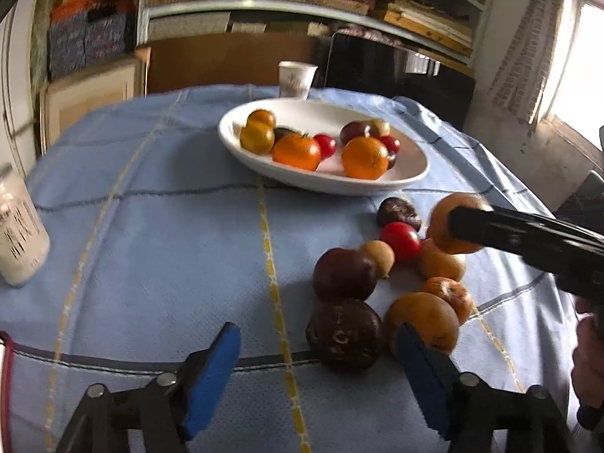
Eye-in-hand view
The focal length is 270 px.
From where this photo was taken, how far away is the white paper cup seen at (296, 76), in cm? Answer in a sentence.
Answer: The estimated depth of the white paper cup seen at (296, 76) from the camera is 39.9 centimetres.
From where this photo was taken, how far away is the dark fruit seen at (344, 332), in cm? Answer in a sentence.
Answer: The estimated depth of the dark fruit seen at (344, 332) from the camera is 13.0 centimetres.
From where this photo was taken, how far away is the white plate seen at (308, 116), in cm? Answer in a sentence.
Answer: The estimated depth of the white plate seen at (308, 116) from the camera is 36.5 centimetres.
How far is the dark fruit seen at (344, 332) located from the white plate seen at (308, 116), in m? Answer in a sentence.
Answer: Going straight from the dark fruit seen at (344, 332) to the white plate seen at (308, 116) covers 0.349 metres.
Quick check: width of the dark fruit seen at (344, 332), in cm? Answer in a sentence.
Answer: Width-wise, the dark fruit seen at (344, 332) comes in at 4.1 centimetres.
